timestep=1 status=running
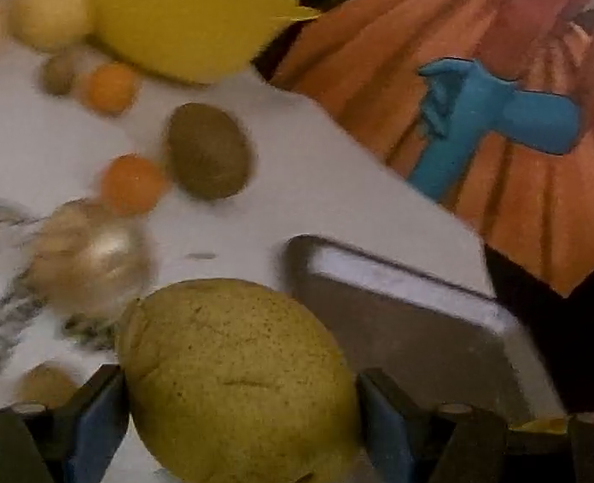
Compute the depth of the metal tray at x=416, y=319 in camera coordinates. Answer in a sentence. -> In camera coordinates, the metal tray at x=416, y=319 has a depth of 40.9 cm.
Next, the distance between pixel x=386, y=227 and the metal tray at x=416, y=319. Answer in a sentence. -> The straight-line distance between pixel x=386, y=227 and the metal tray at x=416, y=319 is 12.2 cm.
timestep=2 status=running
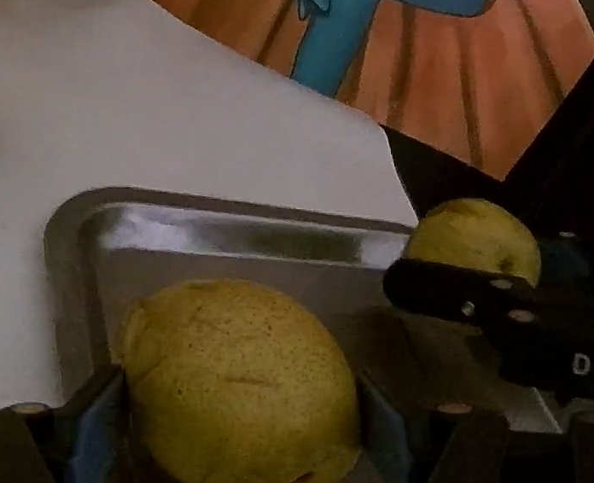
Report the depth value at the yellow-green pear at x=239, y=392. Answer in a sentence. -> The yellow-green pear at x=239, y=392 sits 12.5 cm from the camera.
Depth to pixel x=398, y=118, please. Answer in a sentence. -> The estimated depth of pixel x=398, y=118 from the camera is 79.2 cm.
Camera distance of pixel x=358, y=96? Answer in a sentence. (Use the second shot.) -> Seen from the camera, pixel x=358, y=96 lies at a depth of 76.7 cm.
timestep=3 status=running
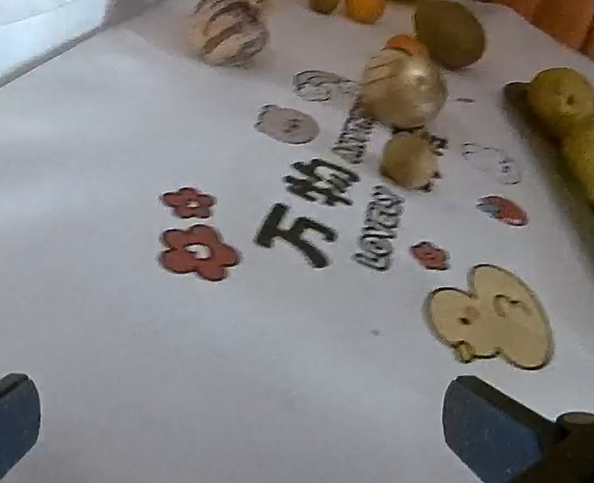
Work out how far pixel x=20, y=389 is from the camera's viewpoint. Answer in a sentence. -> The camera sees pixel x=20, y=389 at a depth of 11.5 cm.
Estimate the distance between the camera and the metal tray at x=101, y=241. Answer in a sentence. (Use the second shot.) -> The metal tray at x=101, y=241 appears at a camera distance of 22.8 cm.
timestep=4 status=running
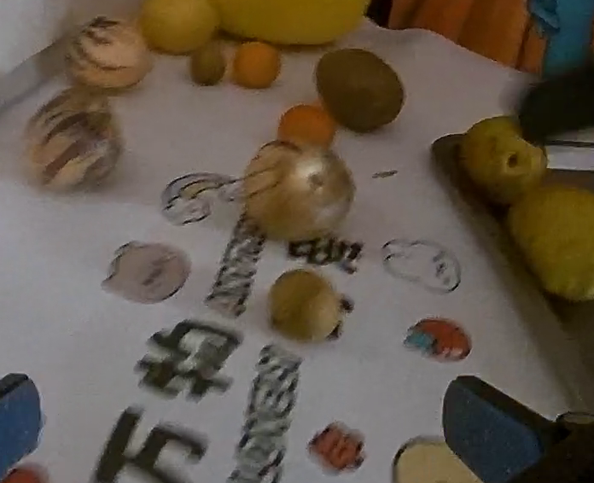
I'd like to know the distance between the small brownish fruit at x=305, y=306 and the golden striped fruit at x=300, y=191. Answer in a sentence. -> A string stretched from the small brownish fruit at x=305, y=306 to the golden striped fruit at x=300, y=191 would measure 6.2 cm.
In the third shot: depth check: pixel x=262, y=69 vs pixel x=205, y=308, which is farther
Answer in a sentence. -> Of pixel x=262, y=69 and pixel x=205, y=308, the more distant from the viewpoint is pixel x=262, y=69.
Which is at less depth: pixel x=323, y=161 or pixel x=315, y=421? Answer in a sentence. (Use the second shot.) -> Between pixel x=323, y=161 and pixel x=315, y=421, the lens is nearest to pixel x=315, y=421.
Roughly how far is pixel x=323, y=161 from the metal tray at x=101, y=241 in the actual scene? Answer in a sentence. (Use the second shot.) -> Pixel x=323, y=161 and the metal tray at x=101, y=241 are 19.5 cm apart.
